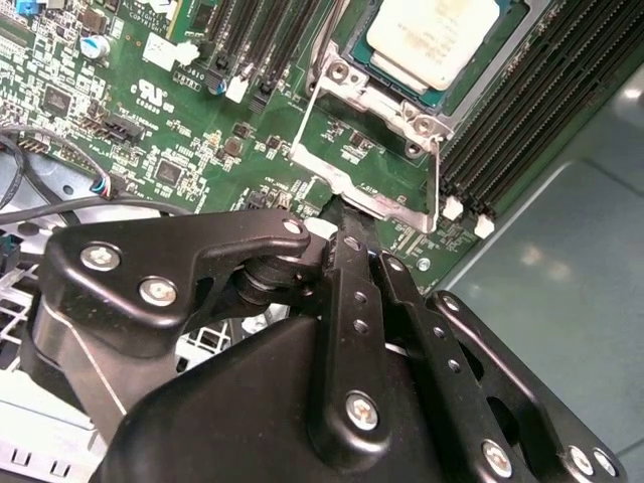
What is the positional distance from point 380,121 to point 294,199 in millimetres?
59

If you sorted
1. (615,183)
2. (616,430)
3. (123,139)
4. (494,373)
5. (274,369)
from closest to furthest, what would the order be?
(274,369)
(494,373)
(615,183)
(123,139)
(616,430)

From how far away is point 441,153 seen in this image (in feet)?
0.645

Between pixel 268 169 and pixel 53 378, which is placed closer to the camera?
pixel 53 378

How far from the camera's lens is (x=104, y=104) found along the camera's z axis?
0.612 ft

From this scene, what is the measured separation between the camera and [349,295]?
9.1 cm

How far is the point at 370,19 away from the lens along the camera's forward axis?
0.538 feet

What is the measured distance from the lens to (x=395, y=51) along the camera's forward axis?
166 millimetres

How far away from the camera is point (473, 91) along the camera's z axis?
180mm

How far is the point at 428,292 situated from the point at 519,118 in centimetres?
10.9

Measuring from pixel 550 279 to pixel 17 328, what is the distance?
0.255 metres

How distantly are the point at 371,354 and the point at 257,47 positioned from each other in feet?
0.479

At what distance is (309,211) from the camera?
21.5cm

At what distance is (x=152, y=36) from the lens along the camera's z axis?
0.172 metres

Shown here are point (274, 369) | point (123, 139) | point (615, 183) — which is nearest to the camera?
point (274, 369)

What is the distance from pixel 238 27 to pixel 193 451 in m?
0.165

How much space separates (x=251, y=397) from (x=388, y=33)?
0.153 m

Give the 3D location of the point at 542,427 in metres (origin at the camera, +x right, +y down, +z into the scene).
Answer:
(0.048, 0.041, 0.085)

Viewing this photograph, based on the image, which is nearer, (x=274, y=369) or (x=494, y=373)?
(x=274, y=369)

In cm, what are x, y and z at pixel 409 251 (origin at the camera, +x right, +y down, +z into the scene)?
(5.0, 0.6, 22.7)

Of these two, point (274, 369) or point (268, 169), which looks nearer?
point (274, 369)

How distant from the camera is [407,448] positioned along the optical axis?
6.7 centimetres

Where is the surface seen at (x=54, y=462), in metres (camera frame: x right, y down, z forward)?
(-0.133, 0.112, 0.198)
